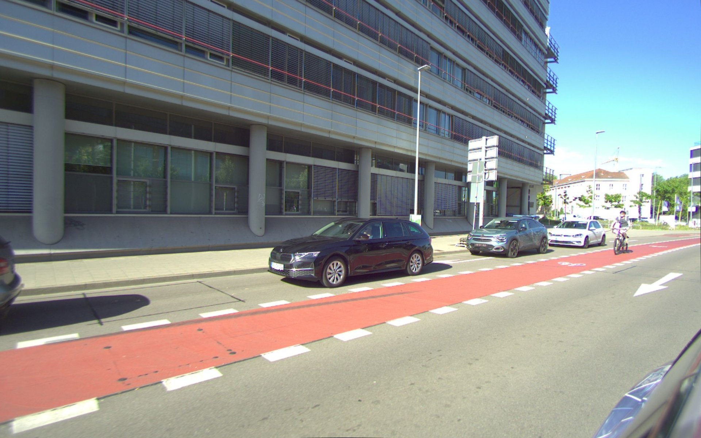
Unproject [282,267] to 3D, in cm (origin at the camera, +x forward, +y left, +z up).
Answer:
(779, 137, -109)

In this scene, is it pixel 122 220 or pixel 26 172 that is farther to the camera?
pixel 122 220

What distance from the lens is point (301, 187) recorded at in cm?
1586

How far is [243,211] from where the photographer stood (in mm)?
13693

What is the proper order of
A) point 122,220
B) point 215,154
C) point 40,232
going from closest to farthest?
point 40,232, point 122,220, point 215,154

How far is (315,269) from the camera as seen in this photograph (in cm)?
738

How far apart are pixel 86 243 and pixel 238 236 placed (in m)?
4.37

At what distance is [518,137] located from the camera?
30808 millimetres

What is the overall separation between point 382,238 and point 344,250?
1.33 meters

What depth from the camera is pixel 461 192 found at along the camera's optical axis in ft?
87.5

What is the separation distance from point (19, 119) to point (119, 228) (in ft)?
11.2

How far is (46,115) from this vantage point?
29.1ft

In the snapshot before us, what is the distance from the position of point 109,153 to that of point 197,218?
310 centimetres

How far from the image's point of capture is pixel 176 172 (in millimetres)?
12129

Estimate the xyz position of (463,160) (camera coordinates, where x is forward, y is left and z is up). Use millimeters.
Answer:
(23361, -7586, 3380)

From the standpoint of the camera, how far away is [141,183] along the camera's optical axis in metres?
11.4

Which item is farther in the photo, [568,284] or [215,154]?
[215,154]

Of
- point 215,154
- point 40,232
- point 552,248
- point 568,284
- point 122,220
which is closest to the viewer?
point 568,284

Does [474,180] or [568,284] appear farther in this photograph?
[474,180]

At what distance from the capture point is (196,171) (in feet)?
41.1

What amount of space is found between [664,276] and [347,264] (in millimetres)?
8355

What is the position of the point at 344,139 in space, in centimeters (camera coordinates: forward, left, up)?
(1599, 6, 320)

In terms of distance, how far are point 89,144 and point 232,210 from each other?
4.66 metres
